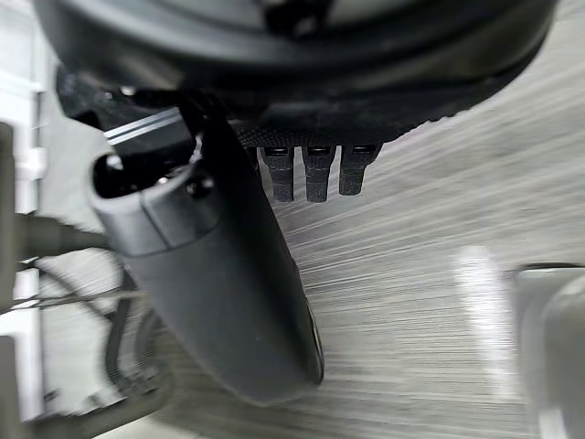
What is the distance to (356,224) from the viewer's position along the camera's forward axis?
2.152ft

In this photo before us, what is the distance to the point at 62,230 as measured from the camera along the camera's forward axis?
1.616ft

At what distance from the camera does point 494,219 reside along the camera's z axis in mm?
501

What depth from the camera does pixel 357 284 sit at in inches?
25.55

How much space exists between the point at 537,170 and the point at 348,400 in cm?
61.4

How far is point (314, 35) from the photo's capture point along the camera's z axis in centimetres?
4.0

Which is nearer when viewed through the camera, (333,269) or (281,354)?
(281,354)

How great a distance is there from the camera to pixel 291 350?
0.070m

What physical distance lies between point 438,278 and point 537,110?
34.6 centimetres

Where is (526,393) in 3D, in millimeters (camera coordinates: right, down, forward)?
(394, 290, 462)

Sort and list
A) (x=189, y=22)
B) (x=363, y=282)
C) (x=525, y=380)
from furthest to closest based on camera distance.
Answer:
(x=363, y=282) → (x=525, y=380) → (x=189, y=22)

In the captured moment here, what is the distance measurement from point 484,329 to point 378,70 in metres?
0.606

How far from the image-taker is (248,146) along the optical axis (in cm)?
8.9

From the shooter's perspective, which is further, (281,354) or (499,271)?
(499,271)

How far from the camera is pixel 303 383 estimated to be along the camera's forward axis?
0.077 m

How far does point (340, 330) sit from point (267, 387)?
25.35 inches

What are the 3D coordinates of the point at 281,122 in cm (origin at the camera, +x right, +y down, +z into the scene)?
(-0.3, -2.4, 6.5)

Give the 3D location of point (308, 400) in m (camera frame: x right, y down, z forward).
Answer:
(0.031, 0.455, 0.712)

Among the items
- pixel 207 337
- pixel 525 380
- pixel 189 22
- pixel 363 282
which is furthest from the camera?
pixel 363 282

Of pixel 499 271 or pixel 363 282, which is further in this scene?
pixel 363 282

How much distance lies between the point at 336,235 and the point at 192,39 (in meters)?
0.659

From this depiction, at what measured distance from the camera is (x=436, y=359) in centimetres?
54.8

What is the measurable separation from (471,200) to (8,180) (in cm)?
78.7
